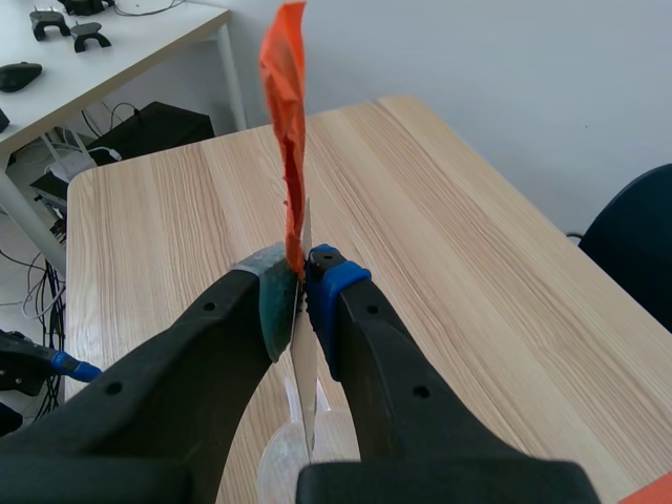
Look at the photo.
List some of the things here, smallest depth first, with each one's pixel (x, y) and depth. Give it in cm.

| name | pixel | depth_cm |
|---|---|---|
| black plastic part | [418, 441] | 5.7 |
| clear plastic object | [285, 455] | 30.2 |
| black chair | [630, 239] | 55.9 |
| white desk | [69, 81] | 84.0 |
| black plastic part | [81, 33] | 92.1 |
| black plastic part | [40, 20] | 96.9 |
| white power adapter | [75, 163] | 107.5 |

